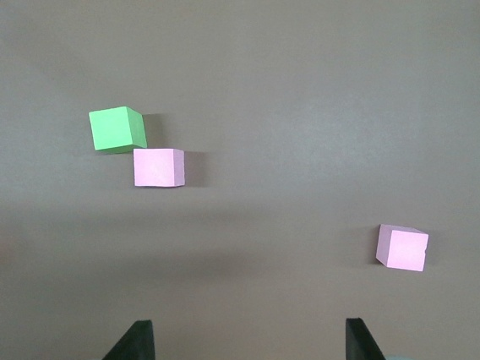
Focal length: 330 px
Q: If a bug swapped left and right in a detector, which object would it wrongly call the left one, the green block located at (117, 127) or the pink block located at (400, 244)?
A: the pink block
Q: After a quarter turn clockwise of the image, which of the pink block located at (400, 244) or the green block located at (117, 127) lies closer to the right edge?
A: the green block
Q: Pushing the pink block located at (400, 244) over toward the green block located at (117, 127): right or left, camera view?
A: left
